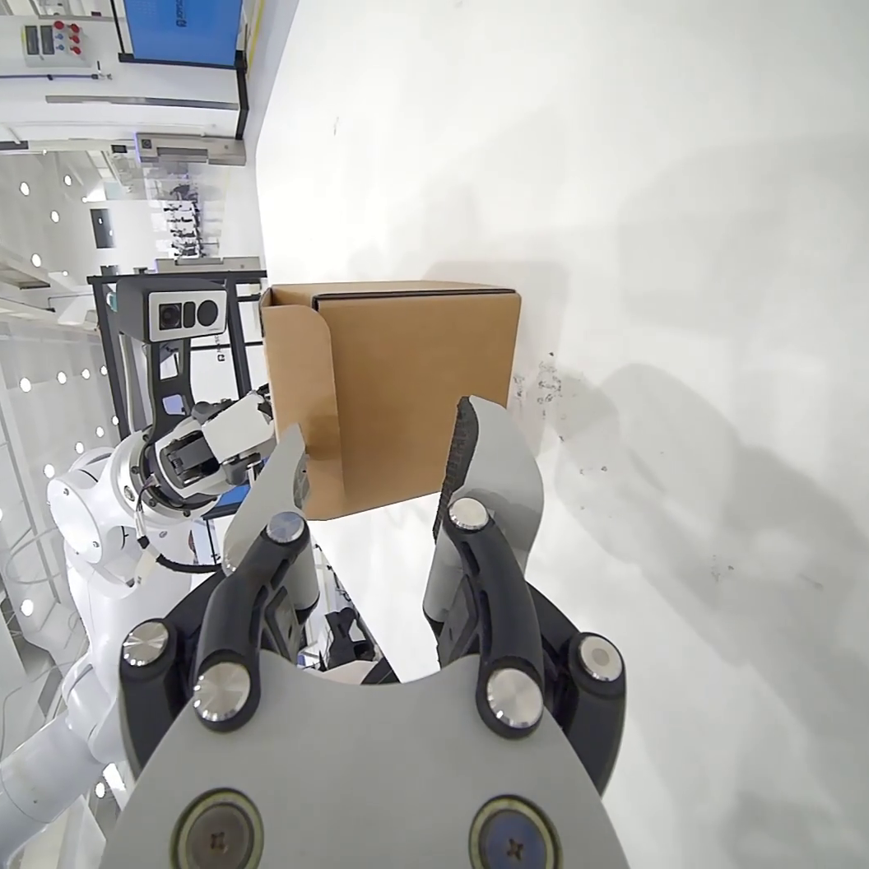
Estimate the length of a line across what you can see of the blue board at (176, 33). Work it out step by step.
Physical span ~ 67.7 cm
Opposite edges: (129, 33), (237, 33)
Apparent span = 237 - 129 = 108 px
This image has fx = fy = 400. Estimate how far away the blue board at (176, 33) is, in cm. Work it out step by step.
Depth = focal length * physical span / apparent span = 400 * 67.7 / 108 = 250.7 cm
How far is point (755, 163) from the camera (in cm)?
7.4
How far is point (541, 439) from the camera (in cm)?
14.8
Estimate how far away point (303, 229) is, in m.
0.406
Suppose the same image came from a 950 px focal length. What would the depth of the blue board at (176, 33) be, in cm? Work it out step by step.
Depth = focal length * physical span / apparent span = 950 * 67.7 / 108 = 595.5 cm
